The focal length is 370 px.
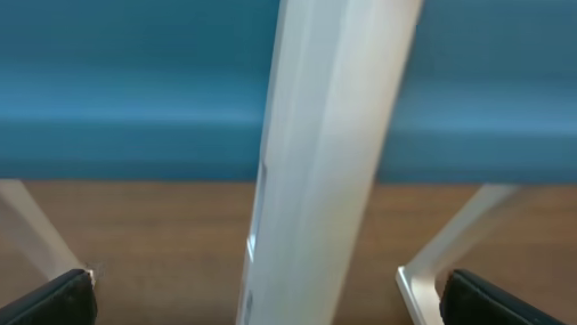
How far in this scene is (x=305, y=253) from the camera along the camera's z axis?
10.9cm

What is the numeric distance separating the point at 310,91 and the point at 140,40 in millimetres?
52

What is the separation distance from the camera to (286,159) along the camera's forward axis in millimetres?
103

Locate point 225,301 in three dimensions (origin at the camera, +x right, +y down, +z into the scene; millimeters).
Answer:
(-53, 116, 311)

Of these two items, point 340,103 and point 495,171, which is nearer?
point 340,103

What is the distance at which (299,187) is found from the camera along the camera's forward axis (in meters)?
0.103

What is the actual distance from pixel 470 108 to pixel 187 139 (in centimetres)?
9.0

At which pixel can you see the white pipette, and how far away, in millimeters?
(327, 146), 99 millimeters

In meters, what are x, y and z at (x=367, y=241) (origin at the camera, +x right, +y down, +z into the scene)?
(0.079, 0.079, 0.381)

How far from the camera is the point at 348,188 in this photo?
104 mm

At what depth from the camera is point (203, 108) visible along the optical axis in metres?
0.112

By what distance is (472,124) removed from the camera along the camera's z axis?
12.3cm

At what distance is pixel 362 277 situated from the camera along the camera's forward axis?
34.6 centimetres

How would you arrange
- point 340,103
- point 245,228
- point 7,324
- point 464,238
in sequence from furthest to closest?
point 245,228, point 464,238, point 340,103, point 7,324

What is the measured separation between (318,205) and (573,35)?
93 millimetres

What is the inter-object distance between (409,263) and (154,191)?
0.891 feet

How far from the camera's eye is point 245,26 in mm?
106

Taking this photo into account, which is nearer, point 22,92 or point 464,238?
point 22,92
